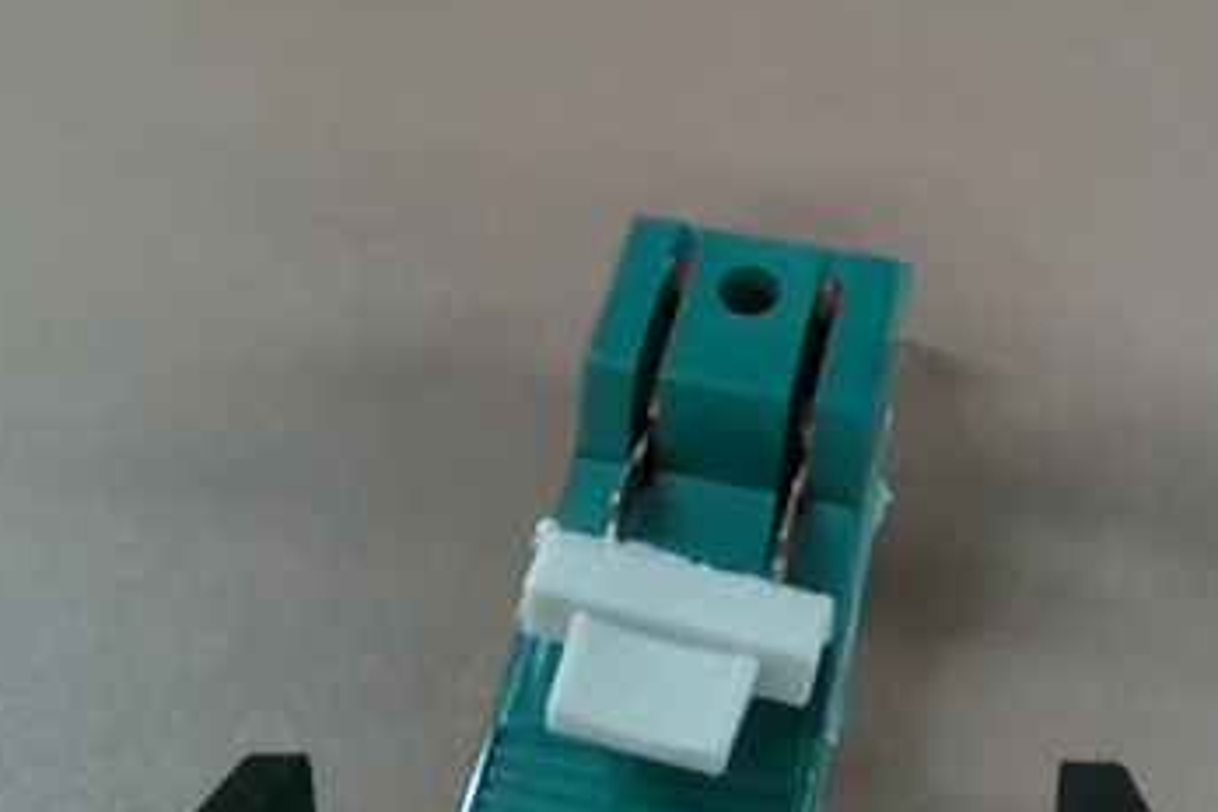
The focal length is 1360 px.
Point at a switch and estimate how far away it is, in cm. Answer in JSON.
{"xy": [687, 533], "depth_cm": 18.4}
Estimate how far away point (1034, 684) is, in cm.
20.6
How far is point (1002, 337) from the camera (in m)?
0.244
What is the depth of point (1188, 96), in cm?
28.1
